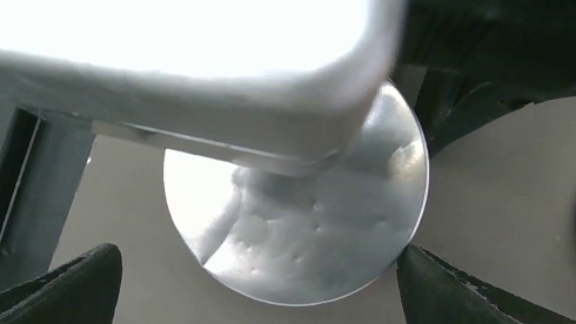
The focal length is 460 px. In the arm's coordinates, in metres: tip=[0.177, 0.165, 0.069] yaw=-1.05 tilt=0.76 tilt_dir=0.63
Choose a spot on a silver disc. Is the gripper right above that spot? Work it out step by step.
Silver disc: pixel (288, 241)
Spot straight below the gripper: (257, 259)
Error right in the picture ≈ 0.010 m
Error up in the picture ≈ 0.007 m
Picture right, in the arm's axes = (cos(yaw), sin(yaw)) = (cos(-1.05), sin(-1.05)) = (0.498, -0.867)
Picture up, in the arm's axes = (-sin(yaw), cos(yaw)) = (0.867, 0.498)
Move = error right * picture right + error up * picture up = 0.010 * (0.498, -0.867) + 0.007 * (0.867, 0.498) = (0.011, -0.005) m
Goal = tip + move = (0.177, 0.165) + (0.011, -0.005) = (0.188, 0.160) m
Distance to move = sqrt(0.011^2 + (-0.005)^2) = 0.012 m
Lined up (within 0.02 m)? 0.012 < 0.02, so yes
